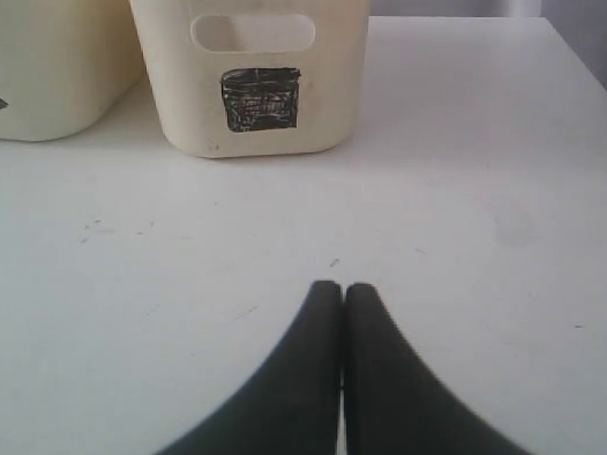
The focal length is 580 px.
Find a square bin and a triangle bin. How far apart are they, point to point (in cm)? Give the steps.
Square bin: at (253, 53), depth ≈ 38.5 cm
Triangle bin: at (31, 30), depth ≈ 41.3 cm
Offset in the image plane ≈ 15.8 cm
Depth offset = 41.3 − 38.5 = 2.8 cm
Straight-line distance = √(offset in the image plane² + depth offset²) = √(15.8² + 2.8²) = 16.0 cm
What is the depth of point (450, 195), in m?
0.410
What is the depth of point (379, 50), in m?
0.616
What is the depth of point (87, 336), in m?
0.308
